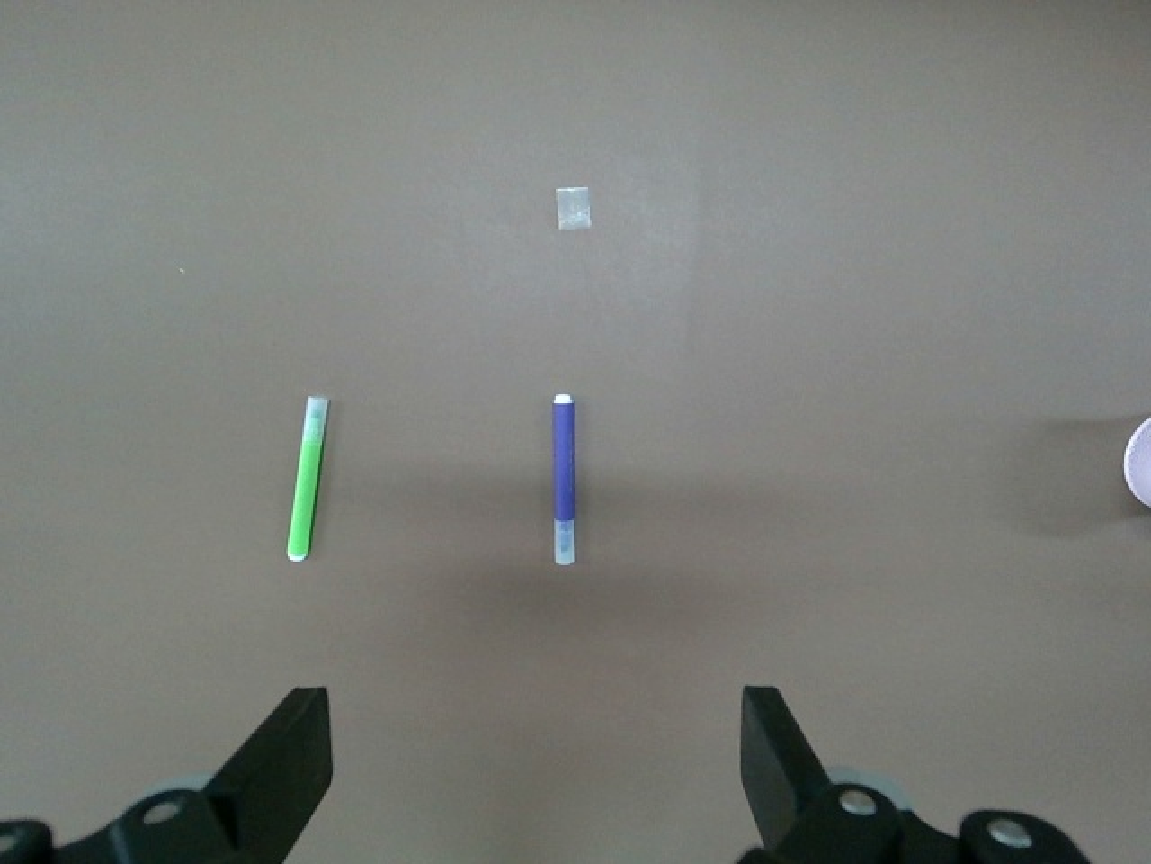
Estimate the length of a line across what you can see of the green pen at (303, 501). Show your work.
True size ≈ 13.3 cm
Edges: (296, 561), (318, 397)
Apparent size = √((318 − 296)² + (561 − 397)²) = 165 px
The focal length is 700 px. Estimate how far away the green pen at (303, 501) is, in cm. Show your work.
Distance = focal length × true size ÷ apparent size = 700 × 13.3 ÷ 165 = 56.4 cm
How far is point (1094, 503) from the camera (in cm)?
53.2
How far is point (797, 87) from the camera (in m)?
0.499
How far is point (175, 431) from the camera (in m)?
0.551
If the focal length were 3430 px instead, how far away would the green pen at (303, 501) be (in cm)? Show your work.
Distance = focal length × true size ÷ apparent size = 3430 × 13.3 ÷ 165 = 276.5 cm
